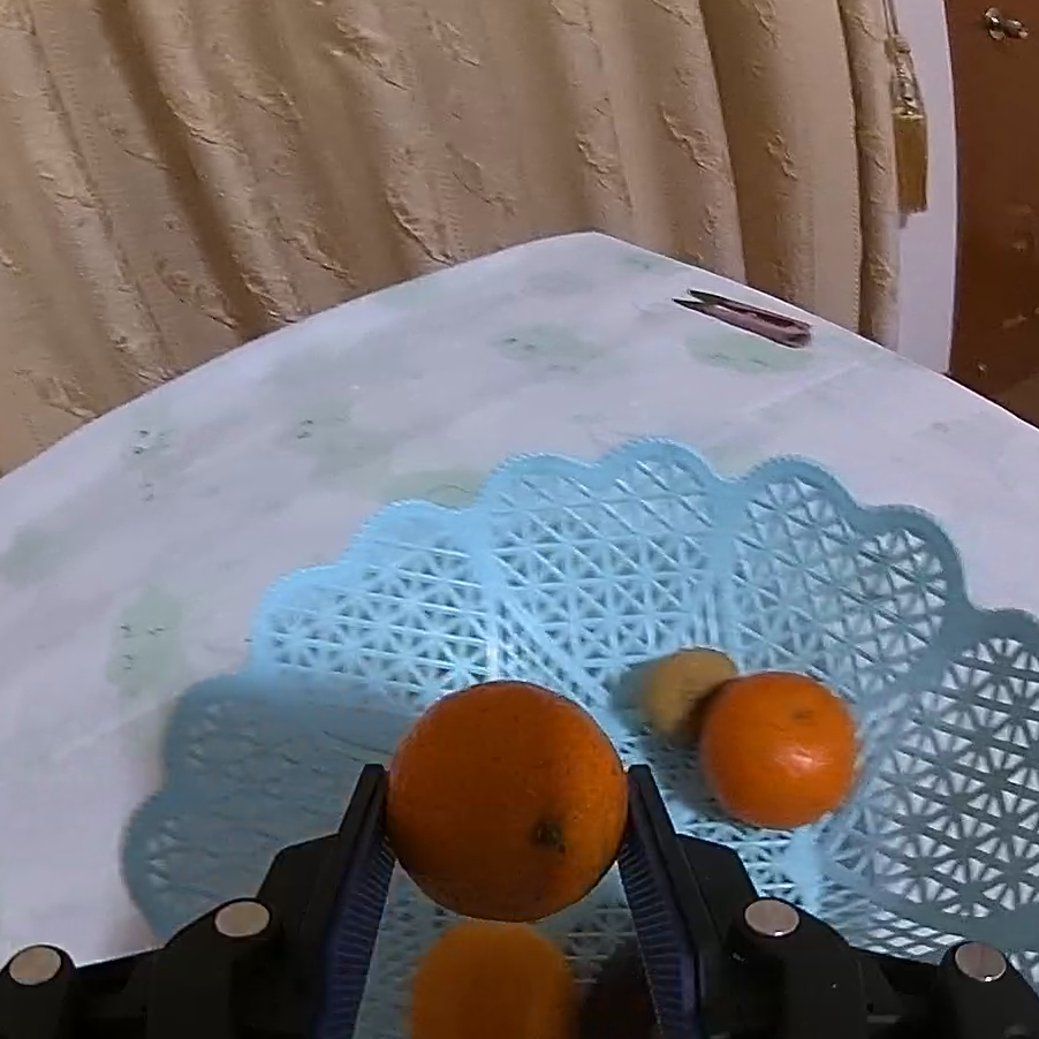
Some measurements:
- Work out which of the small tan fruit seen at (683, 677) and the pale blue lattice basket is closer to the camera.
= pale blue lattice basket
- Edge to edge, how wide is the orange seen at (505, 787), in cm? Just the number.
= 3.7
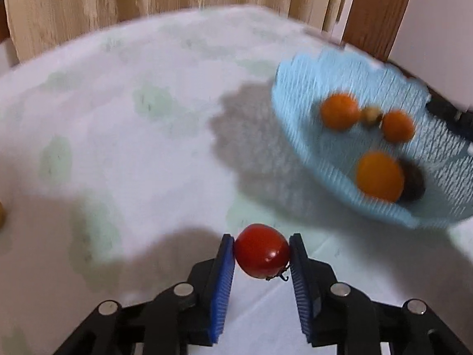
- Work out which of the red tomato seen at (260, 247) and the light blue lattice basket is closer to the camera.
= red tomato
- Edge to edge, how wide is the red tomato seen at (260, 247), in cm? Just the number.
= 2.6
